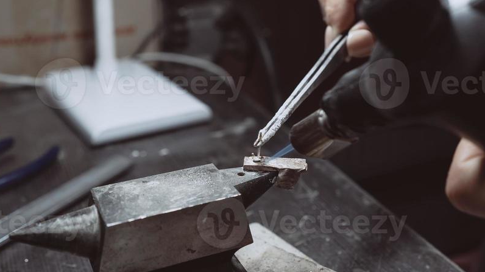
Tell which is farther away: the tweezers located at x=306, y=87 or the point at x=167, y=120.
The point at x=167, y=120.
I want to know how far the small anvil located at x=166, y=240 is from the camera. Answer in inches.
11.7 in.
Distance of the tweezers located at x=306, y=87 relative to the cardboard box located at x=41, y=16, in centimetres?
37.5 cm.
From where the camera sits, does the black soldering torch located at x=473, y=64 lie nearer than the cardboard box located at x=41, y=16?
Yes.
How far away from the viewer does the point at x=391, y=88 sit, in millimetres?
271 mm.
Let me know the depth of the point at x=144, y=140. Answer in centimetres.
52.2 cm.
